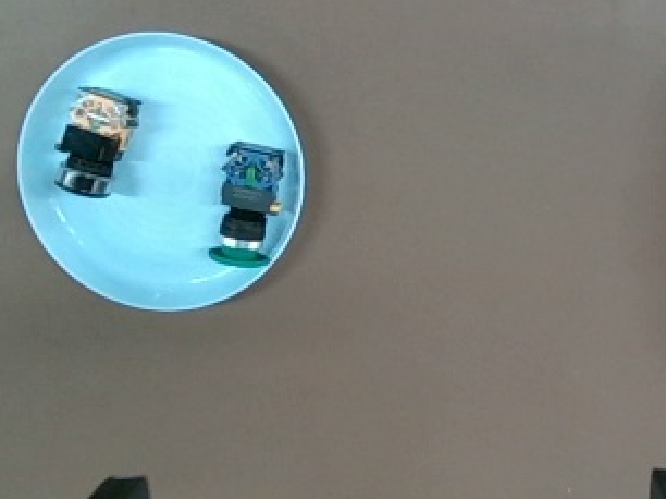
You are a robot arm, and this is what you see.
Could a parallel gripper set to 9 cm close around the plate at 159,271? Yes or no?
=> no
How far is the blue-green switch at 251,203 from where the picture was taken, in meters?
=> 0.540 m or so.
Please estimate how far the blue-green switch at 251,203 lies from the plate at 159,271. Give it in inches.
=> About 3.6 in.
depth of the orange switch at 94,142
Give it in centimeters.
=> It's 53.1 cm away.
